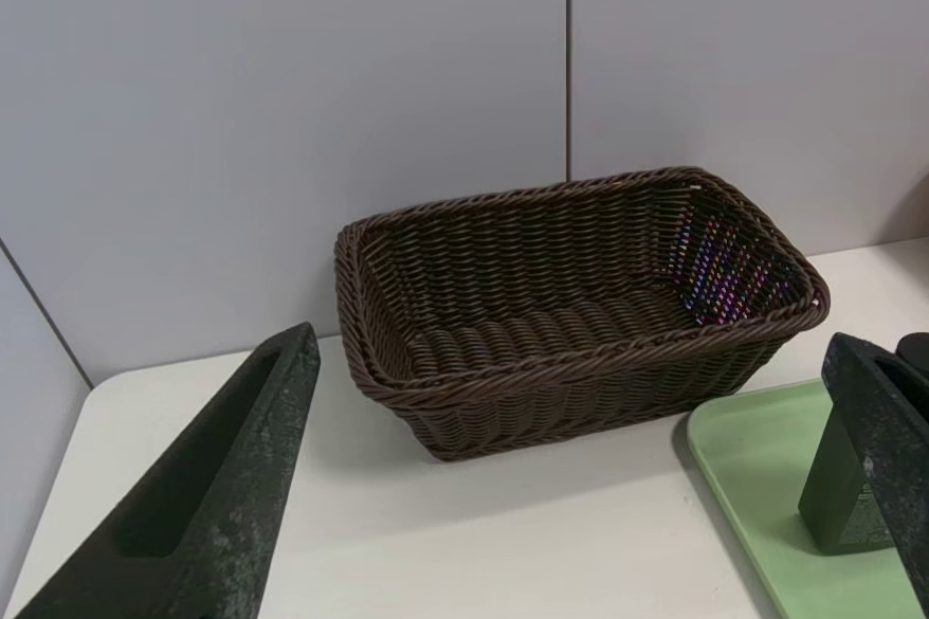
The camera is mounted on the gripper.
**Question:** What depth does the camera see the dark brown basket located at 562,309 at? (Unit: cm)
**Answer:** The dark brown basket located at 562,309 has a depth from the camera of 56.6 centimetres.

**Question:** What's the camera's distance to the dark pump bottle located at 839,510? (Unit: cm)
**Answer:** The distance between the camera and the dark pump bottle located at 839,510 comes out to 36.2 centimetres.

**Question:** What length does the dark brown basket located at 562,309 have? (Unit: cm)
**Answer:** The real-world length of the dark brown basket located at 562,309 comes to approximately 29.3 centimetres.

